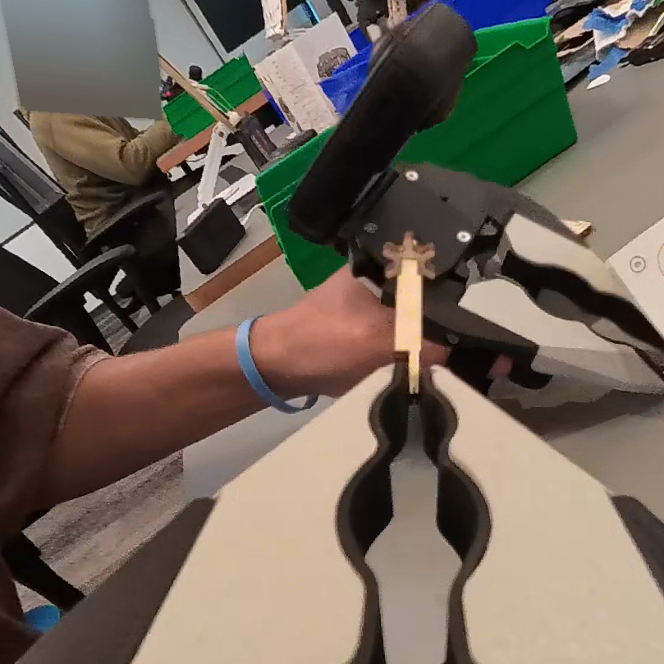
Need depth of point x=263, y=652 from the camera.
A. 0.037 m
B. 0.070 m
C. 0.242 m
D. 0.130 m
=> B.
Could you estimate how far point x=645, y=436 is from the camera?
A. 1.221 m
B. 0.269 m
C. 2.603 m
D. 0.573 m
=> B.
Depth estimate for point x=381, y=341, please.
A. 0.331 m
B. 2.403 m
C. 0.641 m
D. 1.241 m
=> A.
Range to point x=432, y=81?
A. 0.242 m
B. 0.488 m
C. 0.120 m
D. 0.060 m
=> A.
